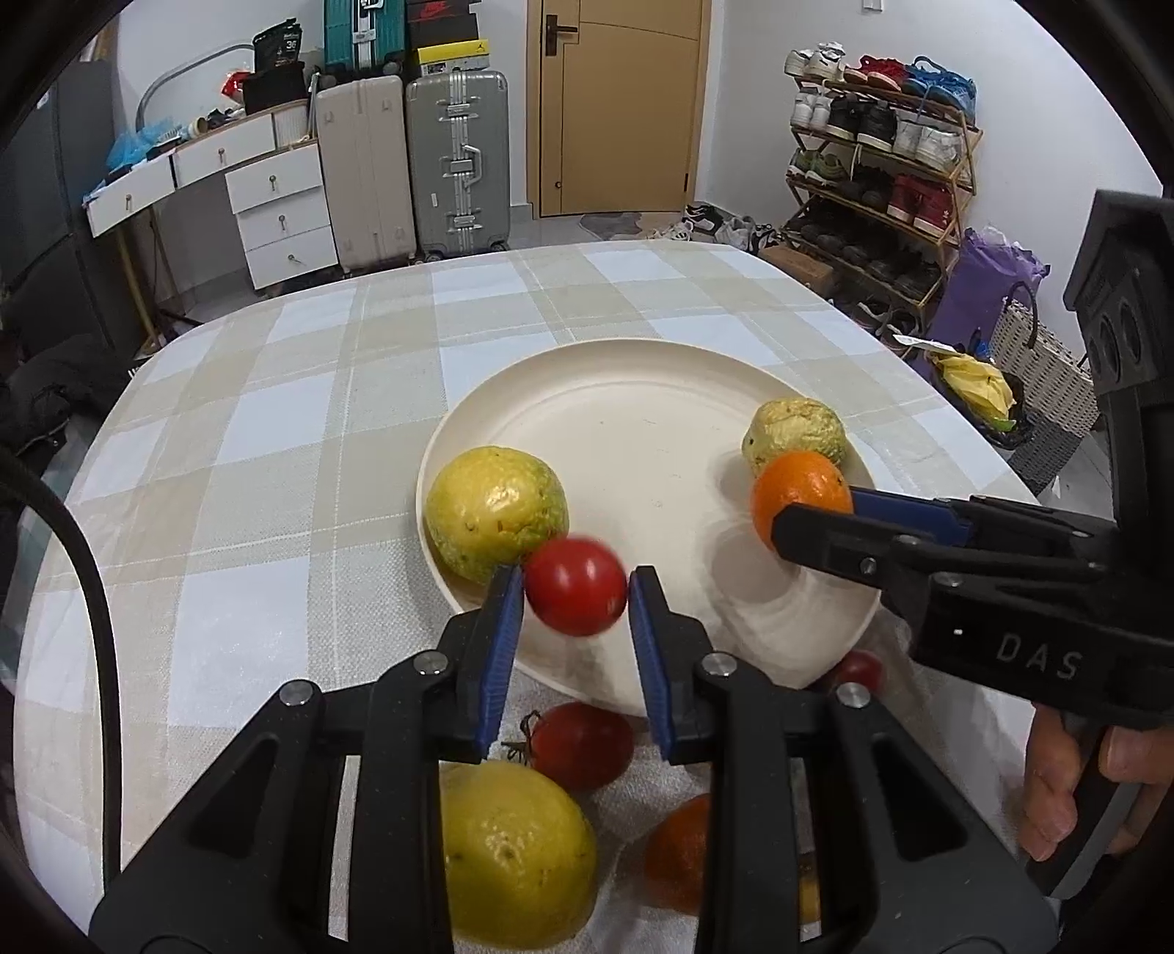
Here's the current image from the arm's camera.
the plate distance from viewpoint (centimetres)	22.4
the red tomato at pixel column 577, row 584 real width (centimetres)	2.7
the brown fruit at pixel column 687, row 823 distance to camera (centimetres)	8.5
distance camera to the red tomato at pixel column 577, row 584 (centimetres)	11.2
